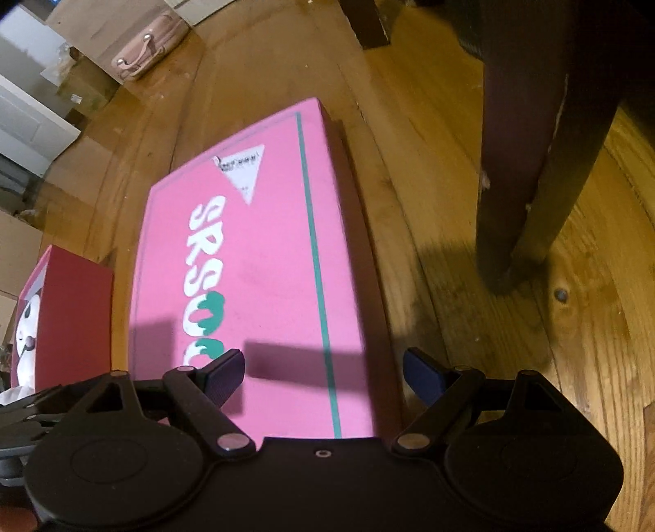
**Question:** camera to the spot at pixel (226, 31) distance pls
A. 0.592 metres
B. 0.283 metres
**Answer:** A

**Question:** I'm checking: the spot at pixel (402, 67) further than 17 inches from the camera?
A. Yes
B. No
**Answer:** B

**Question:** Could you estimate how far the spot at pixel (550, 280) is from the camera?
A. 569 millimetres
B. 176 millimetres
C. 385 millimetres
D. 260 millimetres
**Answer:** B

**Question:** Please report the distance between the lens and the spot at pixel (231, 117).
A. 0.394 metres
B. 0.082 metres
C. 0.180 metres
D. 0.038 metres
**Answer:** A

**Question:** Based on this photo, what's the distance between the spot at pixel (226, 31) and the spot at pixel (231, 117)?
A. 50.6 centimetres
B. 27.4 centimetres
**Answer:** A

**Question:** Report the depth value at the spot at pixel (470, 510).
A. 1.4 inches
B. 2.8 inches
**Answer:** A

